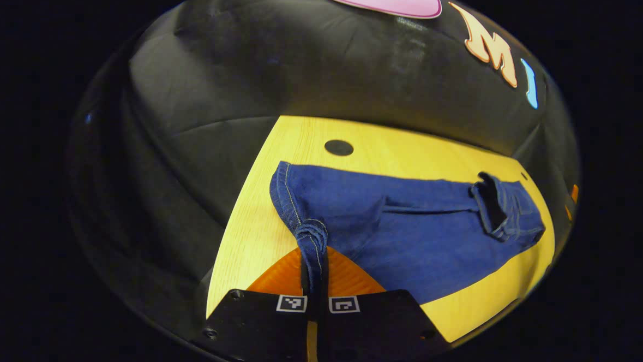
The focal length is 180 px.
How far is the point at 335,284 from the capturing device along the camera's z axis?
0.088 metres

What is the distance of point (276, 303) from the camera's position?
0.061m

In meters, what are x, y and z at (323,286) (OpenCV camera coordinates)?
(0.001, 0.070, 0.085)

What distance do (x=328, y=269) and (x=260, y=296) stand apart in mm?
51

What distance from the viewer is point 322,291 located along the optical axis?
8.0cm

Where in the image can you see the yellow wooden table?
(254, 235)

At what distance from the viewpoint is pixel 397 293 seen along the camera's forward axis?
2.64 inches

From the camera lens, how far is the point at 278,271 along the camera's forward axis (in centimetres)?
9.8

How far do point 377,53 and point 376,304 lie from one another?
220 mm

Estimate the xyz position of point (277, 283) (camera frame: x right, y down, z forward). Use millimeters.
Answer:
(-26, 69, 85)

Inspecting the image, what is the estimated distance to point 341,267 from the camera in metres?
0.107

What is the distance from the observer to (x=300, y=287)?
3.28 inches

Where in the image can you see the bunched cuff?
(311,233)

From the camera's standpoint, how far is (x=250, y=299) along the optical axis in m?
0.061
